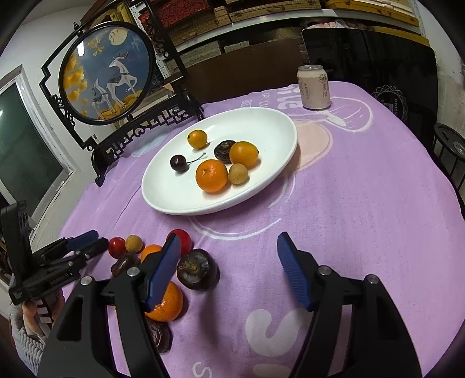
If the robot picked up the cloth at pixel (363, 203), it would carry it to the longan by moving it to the left in the frame.
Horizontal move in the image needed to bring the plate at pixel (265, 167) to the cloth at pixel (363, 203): right.
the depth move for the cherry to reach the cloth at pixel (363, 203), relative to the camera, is closer
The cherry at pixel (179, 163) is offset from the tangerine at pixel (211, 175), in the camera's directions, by 2 inches left, 1 inch up and 3 inches forward.
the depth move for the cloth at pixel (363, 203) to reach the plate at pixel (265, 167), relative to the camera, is farther
